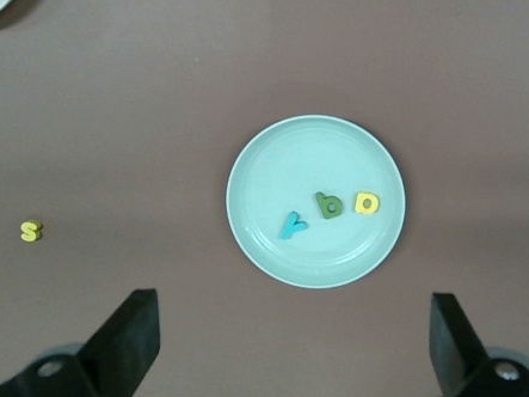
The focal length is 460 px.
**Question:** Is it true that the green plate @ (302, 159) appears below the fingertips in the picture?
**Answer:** no

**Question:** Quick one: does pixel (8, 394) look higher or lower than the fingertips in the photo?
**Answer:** lower

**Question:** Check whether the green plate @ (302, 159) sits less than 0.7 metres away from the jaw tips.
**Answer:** yes

